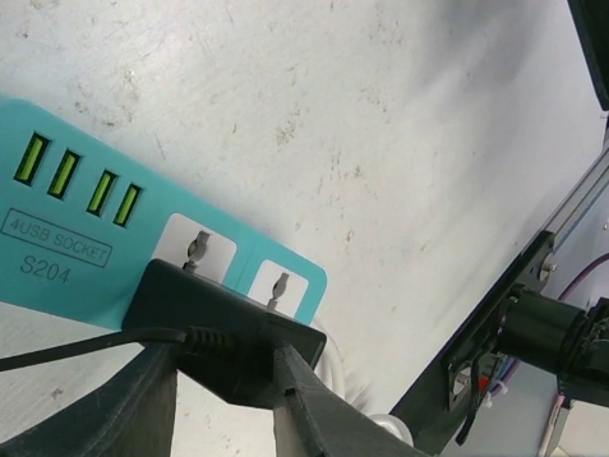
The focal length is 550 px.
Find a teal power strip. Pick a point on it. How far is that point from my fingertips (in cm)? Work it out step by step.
Where the fingertips would meet: pixel (221, 352), depth ≈ 14.9 cm
Teal power strip: pixel (35, 218), depth ≈ 14.0 cm
Ahead = object depth − fingertip depth = 14.0 − 14.9 = -0.9 cm
Right of the fingertips ≈ -4.7 cm
Down from the fingertips ≈ -3.5 cm
Straight-line distance = √(ahead² + right² + down²) = √((-0.9)² + (-4.7)² + (-3.5)²) = 5.9 cm
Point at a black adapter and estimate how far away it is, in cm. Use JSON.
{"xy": [178, 301], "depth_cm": 16.2}
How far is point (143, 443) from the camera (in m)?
0.100
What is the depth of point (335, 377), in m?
0.317
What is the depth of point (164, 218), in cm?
16.7
